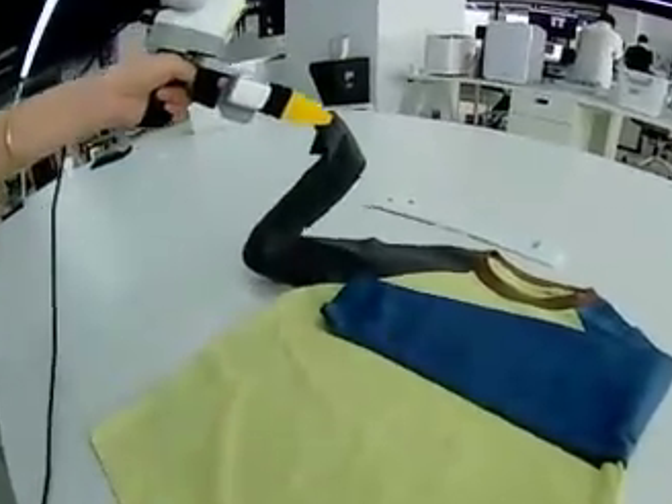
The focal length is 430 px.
* **distance from camera to pixel (x=275, y=56) (centimetres):** 334.4
* **range to pixel (x=152, y=462) (centimetres):** 27.7
* **extra camera distance pixel (x=611, y=123) compared to pixel (x=345, y=306) (centimetres):** 201.7
* **depth at pixel (x=371, y=367) (centimetres):** 33.2
* **Euclidean distance pixel (x=275, y=56) to pixel (x=371, y=367) (centimetres):** 353.2
* **pixel (x=324, y=80) to pixel (x=246, y=433) depth separation (centimetres):** 238.3
